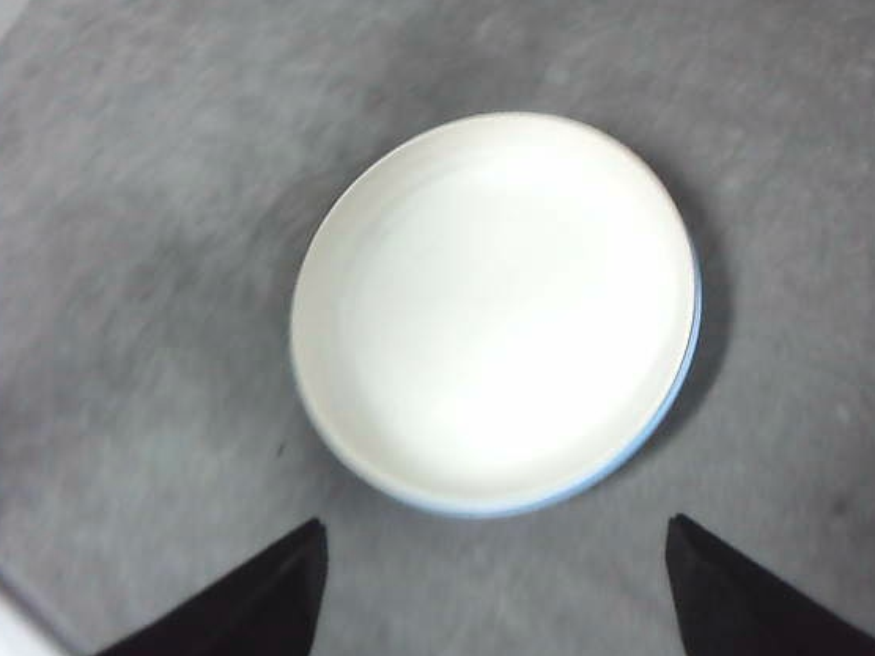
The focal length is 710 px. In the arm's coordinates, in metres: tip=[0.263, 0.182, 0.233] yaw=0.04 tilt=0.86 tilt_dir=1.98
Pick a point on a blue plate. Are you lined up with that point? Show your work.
Blue plate: at (686, 365)
Spot straight below the gripper: (679, 625)
Gap right in the picture ≈ 0.018 m
Gap up in the picture ≈ 0.102 m
Picture right, in the arm's axes = (cos(yaw), sin(yaw)) = (cos(0.04), sin(0.04)) = (0.999, 0.040)
Picture up, in the arm's axes = (-sin(yaw), cos(yaw)) = (-0.040, 0.999)
Move = gap right × picture right + gap up × picture up = 0.018 × (0.999, 0.040) + 0.102 × (-0.040, 0.999) = (0.014, 0.103) m
Target = tip + move = (0.263, 0.182) + (0.014, 0.103) = (0.277, 0.285) m
Distance to move = √(0.014² + 0.103²) = 0.104 m
Lined up (within 0.02 m)? 0.104 ≥ 0.02, so no
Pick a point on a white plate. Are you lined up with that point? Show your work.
White plate: at (494, 310)
Spot straight below the gripper: (679, 625)
Gap right in the picture ≈ -0.075 m
Gap up in the picture ≈ 0.153 m
Picture right, in the arm's axes = (cos(yaw), sin(yaw)) = (cos(0.04), sin(0.04)) = (0.999, 0.040)
Picture up, in the arm's axes = (-sin(yaw), cos(yaw)) = (-0.040, 0.999)
Move = gap right × picture right + gap up × picture up = -0.075 × (0.999, 0.040) + 0.153 × (-0.040, 0.999) = (-0.081, 0.150) m
Target = tip + move = (0.263, 0.182) + (-0.081, 0.150) = (0.182, 0.332) m
Distance to move = √((-0.081)² + 0.150²) = 0.170 m
Lined up (within 0.02 m)? 0.170 ≥ 0.02, so no
